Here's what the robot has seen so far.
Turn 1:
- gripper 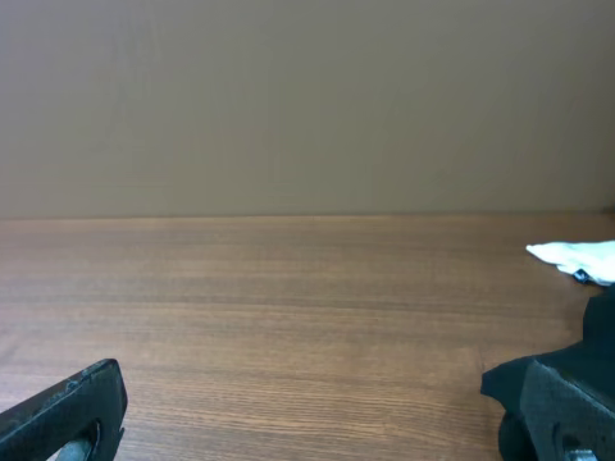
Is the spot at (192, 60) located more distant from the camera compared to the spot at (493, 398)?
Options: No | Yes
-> Yes
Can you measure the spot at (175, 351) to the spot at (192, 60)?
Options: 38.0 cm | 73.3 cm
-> 38.0 cm
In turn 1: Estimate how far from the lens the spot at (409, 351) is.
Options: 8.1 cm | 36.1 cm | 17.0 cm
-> 36.1 cm
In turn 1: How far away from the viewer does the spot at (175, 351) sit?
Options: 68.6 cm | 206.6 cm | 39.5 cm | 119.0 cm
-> 39.5 cm
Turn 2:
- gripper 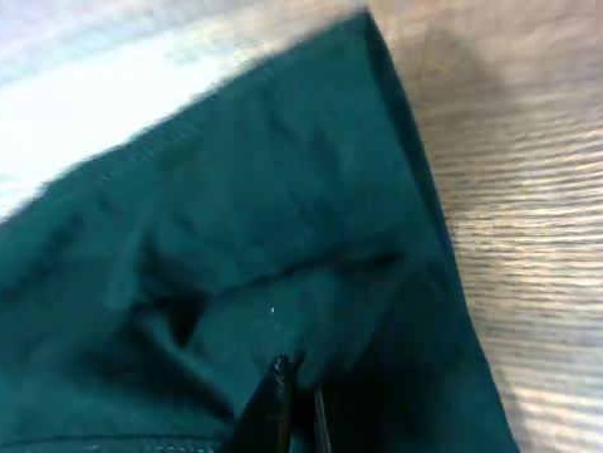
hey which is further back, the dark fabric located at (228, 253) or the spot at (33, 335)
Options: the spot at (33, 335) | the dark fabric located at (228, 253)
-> the spot at (33, 335)
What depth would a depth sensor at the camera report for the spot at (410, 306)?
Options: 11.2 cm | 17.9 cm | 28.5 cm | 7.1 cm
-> 11.2 cm
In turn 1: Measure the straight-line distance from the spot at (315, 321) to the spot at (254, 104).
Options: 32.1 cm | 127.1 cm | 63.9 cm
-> 32.1 cm
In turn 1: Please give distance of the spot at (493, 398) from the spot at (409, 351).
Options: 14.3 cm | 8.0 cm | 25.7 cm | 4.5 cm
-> 8.0 cm
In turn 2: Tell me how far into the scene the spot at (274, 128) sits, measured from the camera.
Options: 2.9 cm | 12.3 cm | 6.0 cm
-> 12.3 cm
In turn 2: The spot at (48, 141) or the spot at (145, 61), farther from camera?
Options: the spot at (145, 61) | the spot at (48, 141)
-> the spot at (48, 141)
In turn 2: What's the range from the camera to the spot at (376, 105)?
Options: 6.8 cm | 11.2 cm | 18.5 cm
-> 11.2 cm
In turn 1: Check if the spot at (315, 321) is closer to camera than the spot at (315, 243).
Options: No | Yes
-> Yes
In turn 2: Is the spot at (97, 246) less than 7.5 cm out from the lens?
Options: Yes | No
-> No
